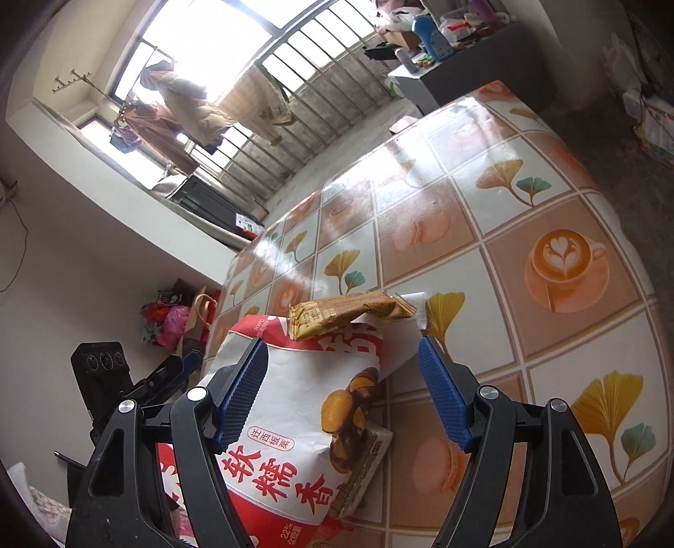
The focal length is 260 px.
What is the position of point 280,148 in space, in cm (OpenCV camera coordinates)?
(-59.7, -120.1, 212.4)

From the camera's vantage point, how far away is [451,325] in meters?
0.172

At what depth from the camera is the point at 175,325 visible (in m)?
1.141

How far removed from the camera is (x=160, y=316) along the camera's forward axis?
3.826 ft

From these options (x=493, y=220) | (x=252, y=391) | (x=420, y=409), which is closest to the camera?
(x=252, y=391)

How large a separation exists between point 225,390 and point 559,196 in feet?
0.795

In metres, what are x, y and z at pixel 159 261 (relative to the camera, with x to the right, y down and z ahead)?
(-0.979, -0.090, 1.108)

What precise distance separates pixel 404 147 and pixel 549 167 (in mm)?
216

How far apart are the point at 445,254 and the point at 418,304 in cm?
4.9

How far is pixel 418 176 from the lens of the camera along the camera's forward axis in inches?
10.88

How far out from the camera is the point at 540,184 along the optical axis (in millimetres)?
159

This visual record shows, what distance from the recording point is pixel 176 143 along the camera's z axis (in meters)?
1.401

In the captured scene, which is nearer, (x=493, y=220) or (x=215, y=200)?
(x=493, y=220)

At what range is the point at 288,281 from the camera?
366 millimetres

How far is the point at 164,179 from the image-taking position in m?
1.758

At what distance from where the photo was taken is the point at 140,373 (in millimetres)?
1084

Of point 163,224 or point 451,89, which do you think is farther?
point 163,224

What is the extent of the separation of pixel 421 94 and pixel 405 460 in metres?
1.049

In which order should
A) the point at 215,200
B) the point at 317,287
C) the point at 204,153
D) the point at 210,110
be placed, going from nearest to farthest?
the point at 317,287, the point at 210,110, the point at 215,200, the point at 204,153

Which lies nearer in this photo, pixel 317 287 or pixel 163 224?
pixel 317 287

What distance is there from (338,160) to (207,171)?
1351mm

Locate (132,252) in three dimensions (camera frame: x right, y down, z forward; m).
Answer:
(-1.116, -0.133, 1.010)

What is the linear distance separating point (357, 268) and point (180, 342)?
51.21 inches
